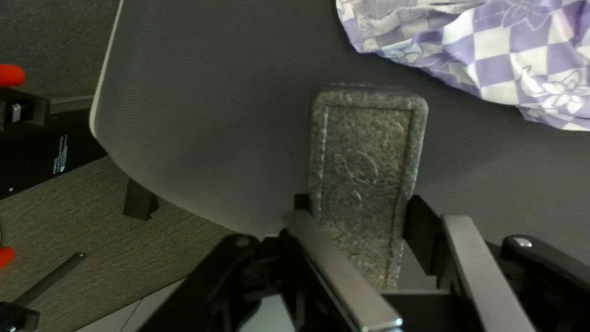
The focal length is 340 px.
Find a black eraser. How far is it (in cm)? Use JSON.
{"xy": [368, 157], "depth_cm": 15.9}
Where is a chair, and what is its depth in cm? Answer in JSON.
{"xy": [193, 115], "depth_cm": 20.8}
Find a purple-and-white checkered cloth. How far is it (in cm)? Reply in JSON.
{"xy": [488, 55], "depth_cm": 16.6}
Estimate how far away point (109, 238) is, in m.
1.089
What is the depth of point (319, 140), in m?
0.158
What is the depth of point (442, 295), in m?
0.094
